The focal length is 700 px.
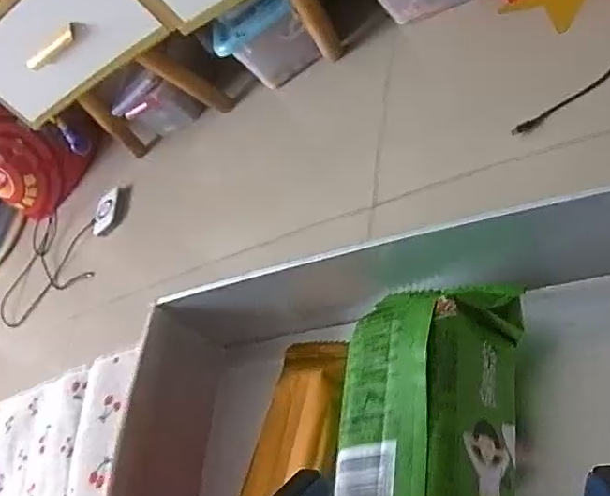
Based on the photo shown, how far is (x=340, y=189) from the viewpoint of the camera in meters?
0.88

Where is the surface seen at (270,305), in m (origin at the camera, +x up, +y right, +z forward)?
(-0.022, -0.014, 0.276)

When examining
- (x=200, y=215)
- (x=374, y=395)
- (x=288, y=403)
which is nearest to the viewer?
(x=374, y=395)

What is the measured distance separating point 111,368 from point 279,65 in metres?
0.79

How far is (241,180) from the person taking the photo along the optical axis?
1.04m

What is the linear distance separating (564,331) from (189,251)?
847 mm

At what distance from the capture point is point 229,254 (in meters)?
0.96

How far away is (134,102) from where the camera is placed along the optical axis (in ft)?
3.89

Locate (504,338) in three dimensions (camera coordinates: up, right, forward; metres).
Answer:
(-0.028, 0.063, 0.213)

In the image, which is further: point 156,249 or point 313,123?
point 156,249

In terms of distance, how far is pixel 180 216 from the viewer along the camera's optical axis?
1098 millimetres

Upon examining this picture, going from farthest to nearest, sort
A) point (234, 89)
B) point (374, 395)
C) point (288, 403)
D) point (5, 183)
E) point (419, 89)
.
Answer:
1. point (5, 183)
2. point (234, 89)
3. point (419, 89)
4. point (288, 403)
5. point (374, 395)

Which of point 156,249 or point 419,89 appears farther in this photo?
point 156,249

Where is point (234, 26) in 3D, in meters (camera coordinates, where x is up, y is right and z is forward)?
(0.334, -0.116, 1.028)

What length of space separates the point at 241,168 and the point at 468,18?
0.40 m

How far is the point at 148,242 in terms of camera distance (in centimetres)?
112.2

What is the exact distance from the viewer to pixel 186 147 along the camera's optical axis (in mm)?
1201

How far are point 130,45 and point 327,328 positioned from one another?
0.87 metres

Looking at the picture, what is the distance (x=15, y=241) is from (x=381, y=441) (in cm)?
150.6

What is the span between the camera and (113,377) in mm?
371

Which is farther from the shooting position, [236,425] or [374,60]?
[374,60]

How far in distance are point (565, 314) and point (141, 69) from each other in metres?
1.04

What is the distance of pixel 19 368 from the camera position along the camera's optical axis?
4.033 ft
